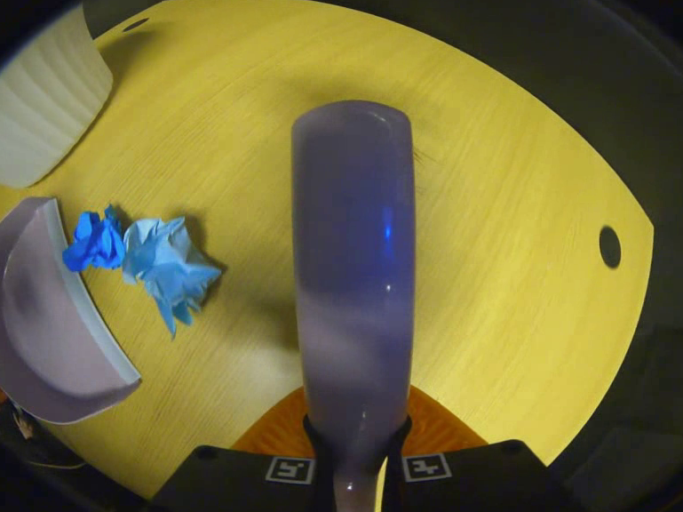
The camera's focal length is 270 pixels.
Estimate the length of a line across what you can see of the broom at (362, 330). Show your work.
Real size ≈ 3.9 cm
Edges: (298, 331), (413, 330)
Size in the image = √((413 - 298)² + (331 - 330)²) = 115 px
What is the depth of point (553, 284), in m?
0.214
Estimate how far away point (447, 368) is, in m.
0.200
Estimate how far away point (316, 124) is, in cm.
7.3
